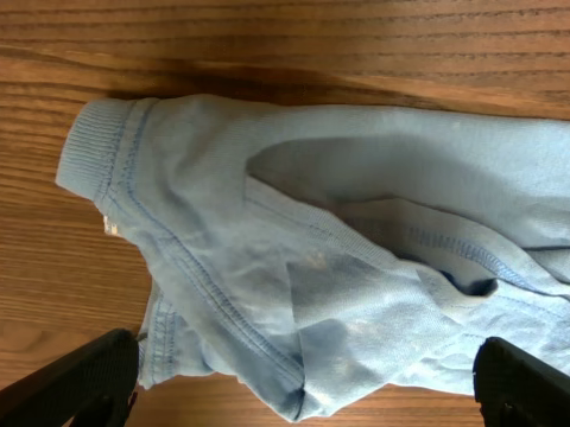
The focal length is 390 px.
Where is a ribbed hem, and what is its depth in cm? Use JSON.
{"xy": [87, 159], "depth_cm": 14.9}
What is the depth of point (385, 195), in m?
0.165
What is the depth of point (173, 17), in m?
0.143
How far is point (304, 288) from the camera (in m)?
0.166
